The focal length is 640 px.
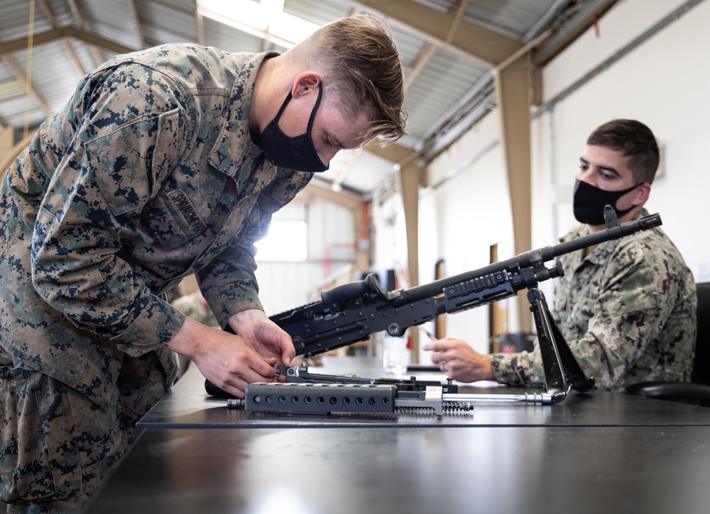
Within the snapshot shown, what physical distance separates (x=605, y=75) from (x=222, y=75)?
11.8 ft

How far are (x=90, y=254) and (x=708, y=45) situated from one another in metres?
3.05

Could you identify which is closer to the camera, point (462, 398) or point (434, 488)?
point (434, 488)

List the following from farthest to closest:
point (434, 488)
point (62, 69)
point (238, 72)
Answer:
point (62, 69)
point (238, 72)
point (434, 488)

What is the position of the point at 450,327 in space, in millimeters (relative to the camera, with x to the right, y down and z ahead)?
(1162, 864, 7793)

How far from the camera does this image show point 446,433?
823mm

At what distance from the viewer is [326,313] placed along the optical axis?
1.50m

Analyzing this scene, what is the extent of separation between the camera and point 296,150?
3.96 ft

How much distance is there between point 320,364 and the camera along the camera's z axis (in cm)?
241

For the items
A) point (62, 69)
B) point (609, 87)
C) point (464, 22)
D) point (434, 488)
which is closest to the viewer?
point (434, 488)

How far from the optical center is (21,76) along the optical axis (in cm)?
736

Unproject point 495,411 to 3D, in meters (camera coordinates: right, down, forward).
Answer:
(0.24, 0.26, 1.07)

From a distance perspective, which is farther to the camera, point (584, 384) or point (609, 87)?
point (609, 87)

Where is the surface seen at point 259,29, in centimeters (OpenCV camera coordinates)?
(-91, -217, 611)

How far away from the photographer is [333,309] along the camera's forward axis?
1.50 m

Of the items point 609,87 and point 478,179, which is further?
point 478,179

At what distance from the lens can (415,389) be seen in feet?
3.70

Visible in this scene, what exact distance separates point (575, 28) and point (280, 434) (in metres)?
4.34

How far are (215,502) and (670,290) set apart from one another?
1.54 metres

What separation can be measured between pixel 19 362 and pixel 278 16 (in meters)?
5.10

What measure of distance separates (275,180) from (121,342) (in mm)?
556

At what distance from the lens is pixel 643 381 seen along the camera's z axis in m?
1.73

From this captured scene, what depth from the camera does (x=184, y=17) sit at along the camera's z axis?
6656 mm
